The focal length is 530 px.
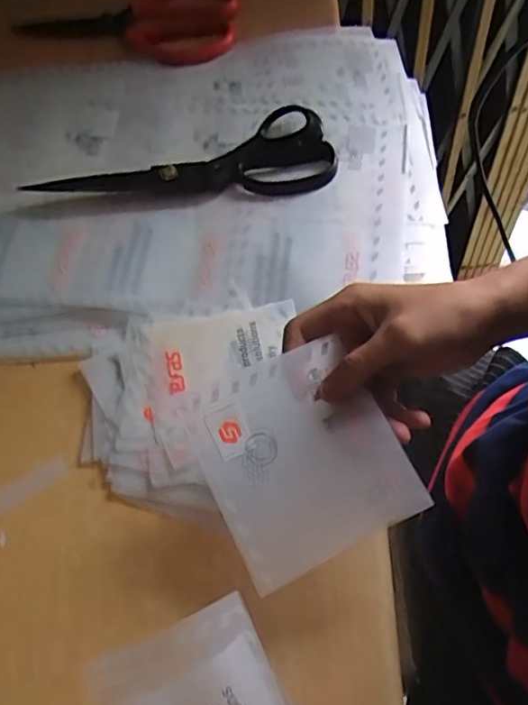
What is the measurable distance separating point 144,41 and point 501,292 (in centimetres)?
43.9

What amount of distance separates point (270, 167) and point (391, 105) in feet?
0.444

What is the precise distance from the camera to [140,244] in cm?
46.0

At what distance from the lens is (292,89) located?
533mm

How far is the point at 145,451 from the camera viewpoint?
359 millimetres

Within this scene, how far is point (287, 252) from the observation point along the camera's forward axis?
0.437 meters

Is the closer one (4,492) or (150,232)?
(4,492)

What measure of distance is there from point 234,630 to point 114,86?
0.494 meters

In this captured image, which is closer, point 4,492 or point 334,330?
point 334,330

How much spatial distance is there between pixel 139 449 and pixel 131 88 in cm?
34.6

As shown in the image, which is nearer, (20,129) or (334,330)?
(334,330)

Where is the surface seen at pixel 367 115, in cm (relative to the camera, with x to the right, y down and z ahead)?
(9.5, -19.2, 51.2)

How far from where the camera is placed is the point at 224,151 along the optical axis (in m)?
0.503

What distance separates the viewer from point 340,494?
292 mm

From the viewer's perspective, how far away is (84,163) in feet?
1.657

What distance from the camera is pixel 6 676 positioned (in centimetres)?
29.7

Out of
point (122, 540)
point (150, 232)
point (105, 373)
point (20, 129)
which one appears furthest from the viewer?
point (20, 129)

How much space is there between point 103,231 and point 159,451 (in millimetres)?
201

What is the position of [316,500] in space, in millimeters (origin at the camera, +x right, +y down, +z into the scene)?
(32, 89, 293)

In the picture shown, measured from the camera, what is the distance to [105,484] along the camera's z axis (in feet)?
1.174

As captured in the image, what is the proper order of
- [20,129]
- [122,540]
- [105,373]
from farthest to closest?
[20,129] → [105,373] → [122,540]

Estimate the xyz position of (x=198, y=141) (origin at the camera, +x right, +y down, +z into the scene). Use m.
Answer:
(-0.049, -0.164, 0.510)

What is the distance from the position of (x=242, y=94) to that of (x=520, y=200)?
78.8 centimetres
